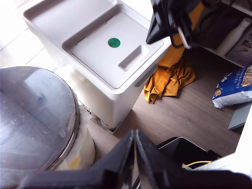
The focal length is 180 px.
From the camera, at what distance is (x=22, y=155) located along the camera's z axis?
0.37m

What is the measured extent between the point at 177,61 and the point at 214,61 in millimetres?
398

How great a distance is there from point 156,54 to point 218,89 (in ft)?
2.96

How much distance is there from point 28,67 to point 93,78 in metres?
0.17

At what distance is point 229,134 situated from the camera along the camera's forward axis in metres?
1.16

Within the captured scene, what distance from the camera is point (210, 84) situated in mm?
1304

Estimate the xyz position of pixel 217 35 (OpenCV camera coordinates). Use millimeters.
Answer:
(545, -387, 1117)

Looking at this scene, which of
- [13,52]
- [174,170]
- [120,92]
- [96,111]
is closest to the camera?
[174,170]

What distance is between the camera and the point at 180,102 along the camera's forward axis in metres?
1.22

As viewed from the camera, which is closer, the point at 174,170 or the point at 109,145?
the point at 174,170

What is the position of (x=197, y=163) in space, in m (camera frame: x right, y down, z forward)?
(0.335, 0.327, 0.897)

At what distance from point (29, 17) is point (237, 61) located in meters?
1.21

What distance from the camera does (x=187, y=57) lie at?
1380 millimetres

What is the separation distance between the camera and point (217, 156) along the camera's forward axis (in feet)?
3.12

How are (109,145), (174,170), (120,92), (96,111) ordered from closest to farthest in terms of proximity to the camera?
(174,170), (120,92), (96,111), (109,145)

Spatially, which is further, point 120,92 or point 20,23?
point 20,23

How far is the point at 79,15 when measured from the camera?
52.3 centimetres

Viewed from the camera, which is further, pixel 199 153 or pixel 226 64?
pixel 226 64

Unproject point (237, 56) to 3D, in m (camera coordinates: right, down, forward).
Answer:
(0.692, -0.269, 1.158)

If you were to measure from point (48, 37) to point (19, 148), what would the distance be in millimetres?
283

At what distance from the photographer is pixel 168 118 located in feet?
3.80

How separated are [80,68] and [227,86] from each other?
1.02 m

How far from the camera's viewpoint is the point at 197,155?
36.63 inches
